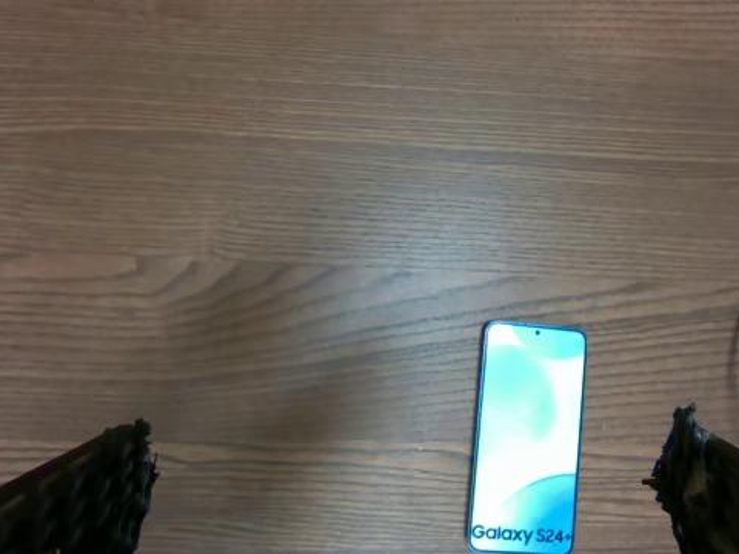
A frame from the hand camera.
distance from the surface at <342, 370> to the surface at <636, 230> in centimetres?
About 24.3 cm.
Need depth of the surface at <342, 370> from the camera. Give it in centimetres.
About 34.6 cm.
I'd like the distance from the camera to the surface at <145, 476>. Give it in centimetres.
About 9.4 cm.
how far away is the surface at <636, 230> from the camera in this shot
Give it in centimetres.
About 36.8 cm.
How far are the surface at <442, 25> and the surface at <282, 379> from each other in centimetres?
About 28.4 cm.
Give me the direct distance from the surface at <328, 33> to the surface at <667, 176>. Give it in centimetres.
About 27.8 cm.
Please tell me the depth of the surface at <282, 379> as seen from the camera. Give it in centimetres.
About 34.3 cm.
